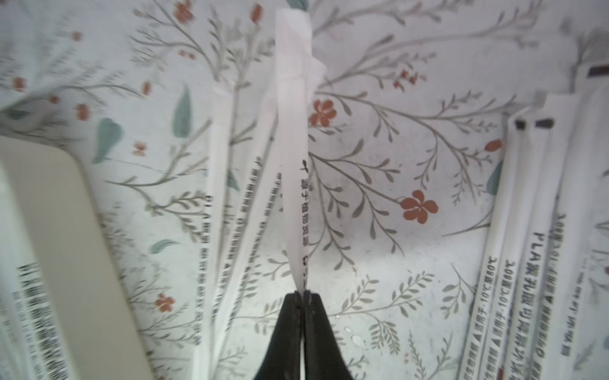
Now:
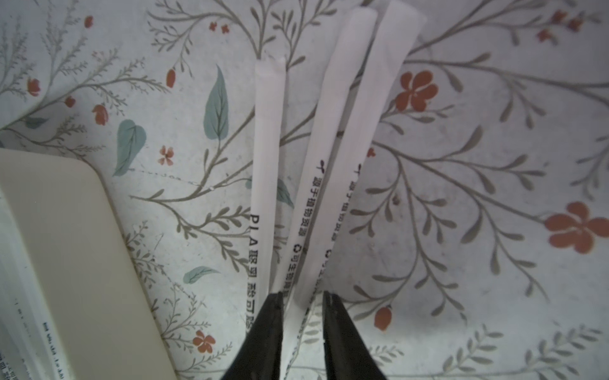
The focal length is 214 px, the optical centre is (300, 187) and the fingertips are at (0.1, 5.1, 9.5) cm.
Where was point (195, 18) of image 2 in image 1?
[169, 45]
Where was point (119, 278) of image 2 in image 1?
[91, 249]
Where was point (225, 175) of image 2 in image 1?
[187, 166]
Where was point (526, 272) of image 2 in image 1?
[391, 237]
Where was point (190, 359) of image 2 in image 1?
[151, 318]
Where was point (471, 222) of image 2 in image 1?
[358, 203]
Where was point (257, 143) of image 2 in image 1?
[212, 144]
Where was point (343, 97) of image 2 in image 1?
[274, 113]
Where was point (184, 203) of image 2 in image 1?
[152, 188]
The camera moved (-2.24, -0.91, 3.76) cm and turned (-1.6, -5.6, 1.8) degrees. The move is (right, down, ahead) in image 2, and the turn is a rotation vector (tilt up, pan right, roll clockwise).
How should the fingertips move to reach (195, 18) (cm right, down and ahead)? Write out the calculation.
Same point in image 1: (169, 45)
Lens distortion: small
Corrected for the turn = (169, 45) rotated by (1.6, 5.6, -1.8) degrees = (190, 48)
Disparity in y = 48 − 18 = 30 px
Pixels from centre = 48 − 187 = -139 px
Depth = (focal length × move down − pixels from centre × move ahead) ÷ disparity = (214 × (-0.91) − (-139) × 3.76) ÷ 30 = (-194.74 − (-522.64)) ÷ 30 = 327.9 ÷ 30 = 10.9 cm
Right of the camera ≈ -5.4 cm
Down from the camera ≈ -8.1 cm
Offset = (right, down, depth) − fingertips = (-5.4, -8.1, 10.9) − (0.1, 5.1, 9.5) = (-5.5, -13.2, 1.4) cm
Between the fingers? no
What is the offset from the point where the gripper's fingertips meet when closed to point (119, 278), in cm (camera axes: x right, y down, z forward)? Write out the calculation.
Same point in image 1: (91, 249)
Lens distortion: small
Corrected for the turn = (91, 249) rotated by (1.6, 5.6, -1.8) degrees = (131, 243)
Disparity in y = 243 − 278 = -35 px
Pixels from centre = 243 − 187 = 56 px
Depth = (focal length × move down − pixels from centre × move ahead) ÷ disparity = (214 × (-0.91) − 56 × 3.76) ÷ (-35) = (-194.74 − 210.56) ÷ (-35) = -405.3 ÷ (-35) = 11.6 cm
Right of the camera ≈ -9.9 cm
Down from the camera ≈ 4.7 cm
Offset = (right, down, depth) − fingertips = (-9.9, 4.7, 11.6) − (0.1, 5.1, 9.5) = (-10.0, -0.4, 2.1) cm
Between the fingers? no
